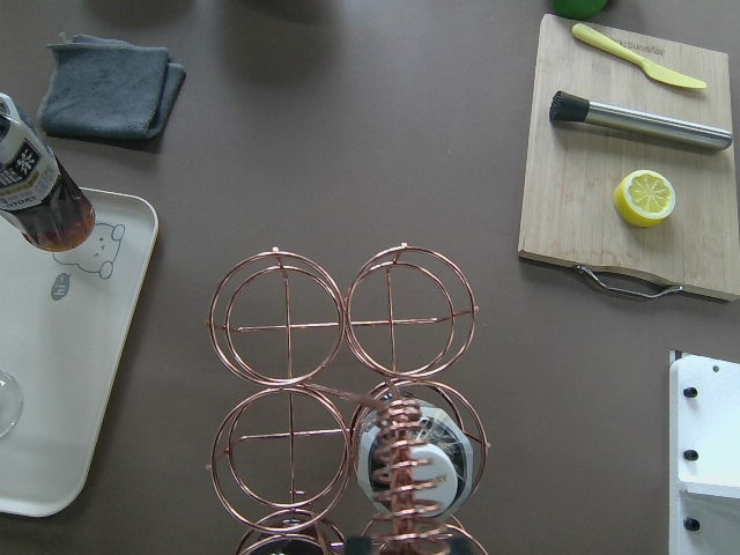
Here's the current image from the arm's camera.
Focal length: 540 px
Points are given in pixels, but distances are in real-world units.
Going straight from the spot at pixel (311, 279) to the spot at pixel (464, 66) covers thirty-three centimetres.
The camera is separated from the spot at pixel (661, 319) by fifty-six centimetres.
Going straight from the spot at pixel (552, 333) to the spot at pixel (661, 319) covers twelve centimetres.
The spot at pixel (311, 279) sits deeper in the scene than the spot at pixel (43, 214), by ten centimetres.
